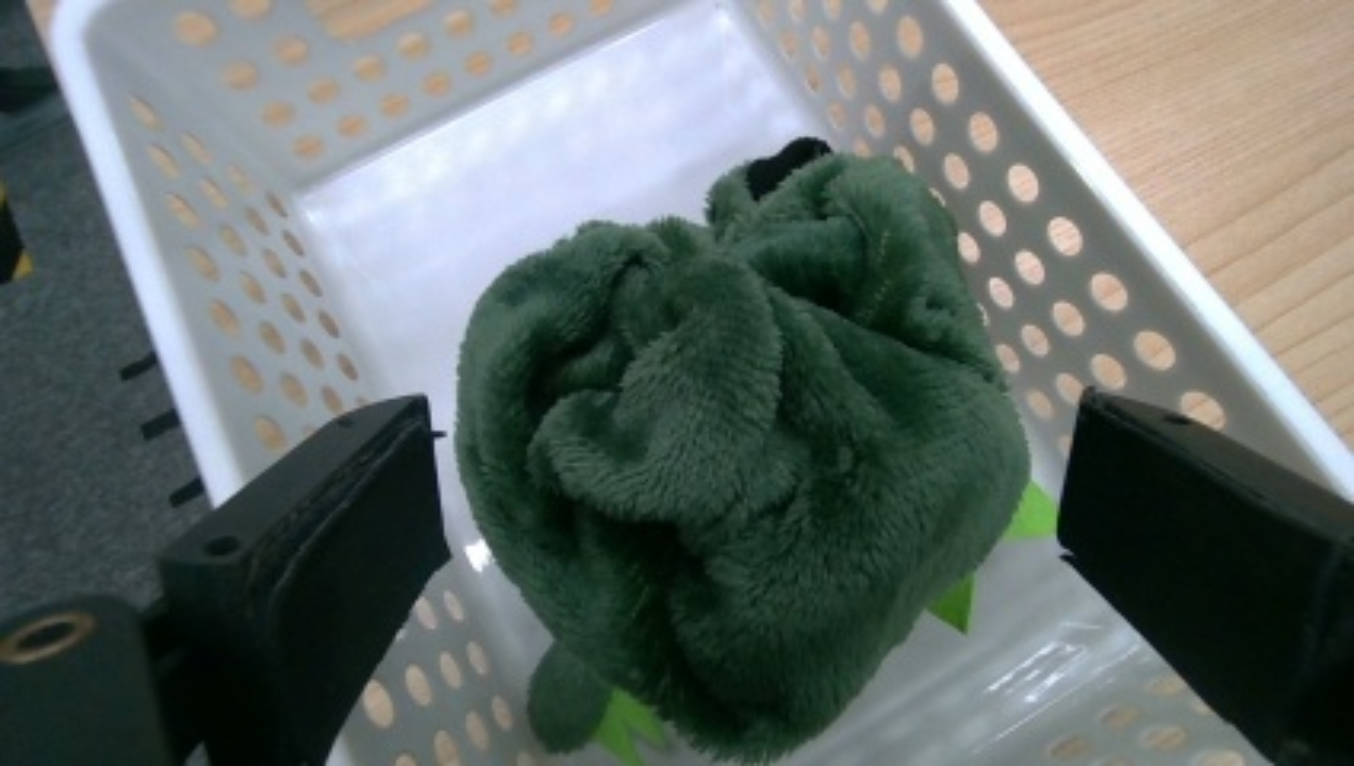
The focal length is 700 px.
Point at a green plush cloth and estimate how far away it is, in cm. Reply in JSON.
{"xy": [742, 480], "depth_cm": 10.2}
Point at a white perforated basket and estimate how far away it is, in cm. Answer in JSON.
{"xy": [1119, 301], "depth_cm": 13.6}
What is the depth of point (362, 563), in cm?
7.6
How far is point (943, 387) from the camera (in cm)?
11.4
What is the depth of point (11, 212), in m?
0.904
